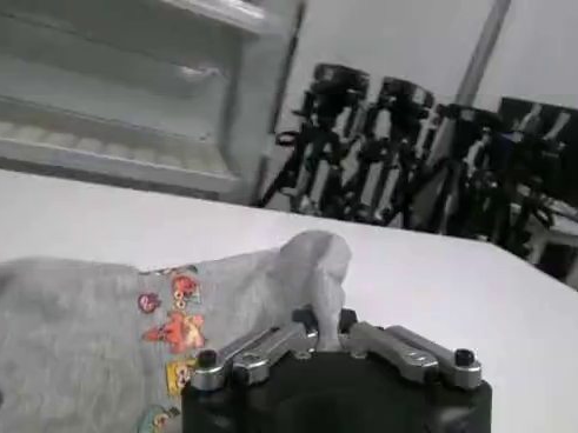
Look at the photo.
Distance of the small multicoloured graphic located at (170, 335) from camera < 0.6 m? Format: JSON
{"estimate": true}
